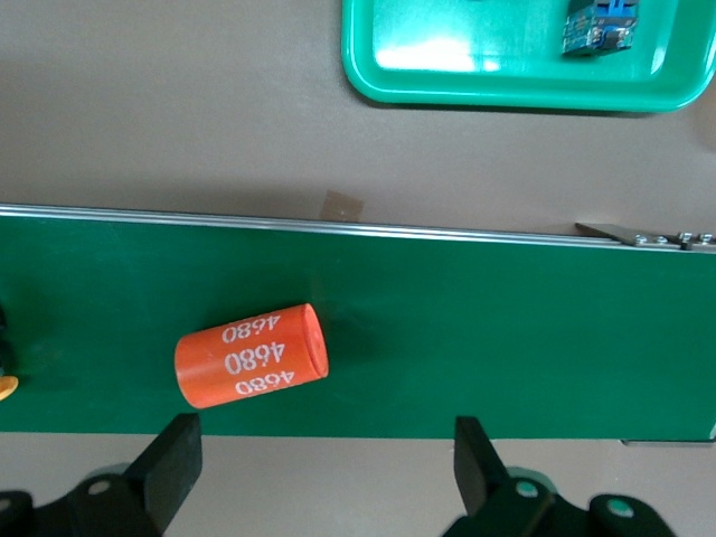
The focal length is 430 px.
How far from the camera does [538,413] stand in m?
0.312

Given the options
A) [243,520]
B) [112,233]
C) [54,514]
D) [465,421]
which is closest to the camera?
[54,514]

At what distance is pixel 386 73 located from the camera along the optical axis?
0.292 meters

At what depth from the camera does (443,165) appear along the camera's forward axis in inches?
12.65

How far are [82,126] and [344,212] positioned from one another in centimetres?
19.1

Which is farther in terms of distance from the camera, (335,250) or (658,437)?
(658,437)

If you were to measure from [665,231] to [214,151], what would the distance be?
35.9cm

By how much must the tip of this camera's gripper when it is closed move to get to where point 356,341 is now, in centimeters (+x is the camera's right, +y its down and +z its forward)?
(0.8, -1.3, 12.2)

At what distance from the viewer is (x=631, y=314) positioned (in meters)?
0.295

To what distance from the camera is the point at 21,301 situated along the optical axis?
261 mm

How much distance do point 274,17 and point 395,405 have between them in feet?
0.900

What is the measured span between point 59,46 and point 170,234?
0.154 m

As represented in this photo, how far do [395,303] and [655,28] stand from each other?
10.54 inches

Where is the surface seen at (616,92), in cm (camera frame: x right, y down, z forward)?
(17.8, -12.4, 29.8)

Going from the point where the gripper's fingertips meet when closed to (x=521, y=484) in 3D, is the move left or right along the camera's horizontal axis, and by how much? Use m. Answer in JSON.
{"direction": "right", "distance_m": 0.050}

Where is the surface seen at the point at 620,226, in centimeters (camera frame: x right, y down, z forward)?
(20.4, -3.4, 33.8)

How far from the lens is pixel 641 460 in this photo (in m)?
0.421

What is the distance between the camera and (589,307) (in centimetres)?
29.0

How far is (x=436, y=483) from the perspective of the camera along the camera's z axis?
1.352ft

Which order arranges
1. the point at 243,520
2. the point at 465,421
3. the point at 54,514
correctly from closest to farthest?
1. the point at 54,514
2. the point at 465,421
3. the point at 243,520

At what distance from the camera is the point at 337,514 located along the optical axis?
0.416 m

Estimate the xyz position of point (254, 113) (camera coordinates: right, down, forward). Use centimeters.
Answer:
(-7.4, -10.9, 30.1)

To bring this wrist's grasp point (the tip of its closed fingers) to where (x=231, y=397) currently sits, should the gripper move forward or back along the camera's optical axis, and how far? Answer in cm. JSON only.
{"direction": "forward", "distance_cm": 9.0}

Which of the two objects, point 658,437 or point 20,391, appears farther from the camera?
point 658,437

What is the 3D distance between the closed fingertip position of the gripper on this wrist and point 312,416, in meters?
0.144

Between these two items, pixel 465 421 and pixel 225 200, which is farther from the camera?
pixel 225 200

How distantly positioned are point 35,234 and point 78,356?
0.080 meters
